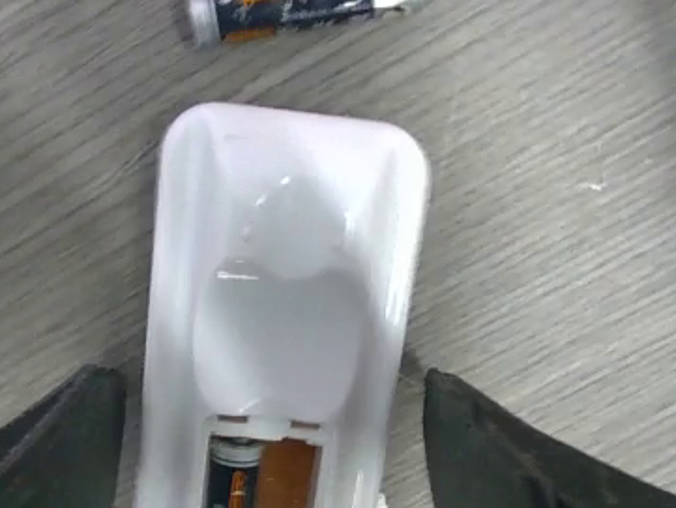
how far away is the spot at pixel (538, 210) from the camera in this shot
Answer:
15.4 centimetres.
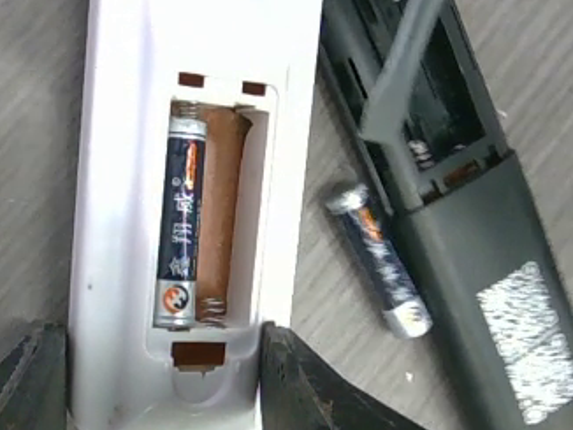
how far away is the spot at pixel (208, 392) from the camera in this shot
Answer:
14.0 centimetres.
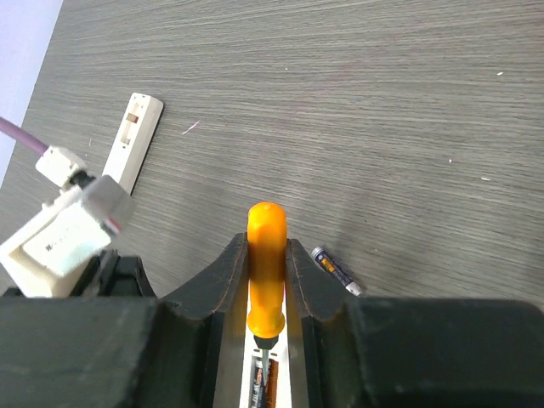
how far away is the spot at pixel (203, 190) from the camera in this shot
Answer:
30.6 centimetres.
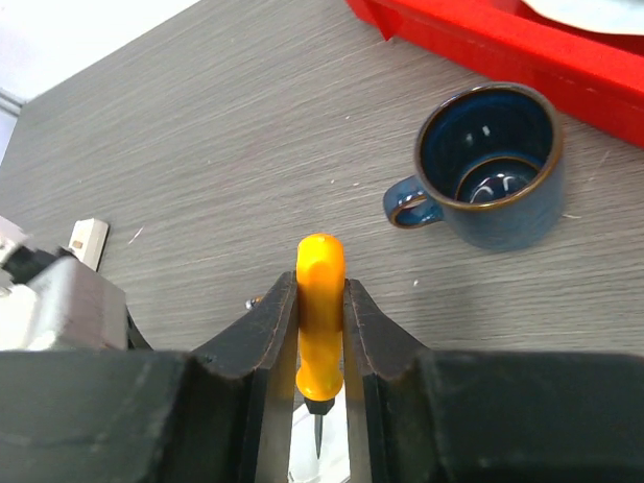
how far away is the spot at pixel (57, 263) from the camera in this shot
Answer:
13.4 centimetres.
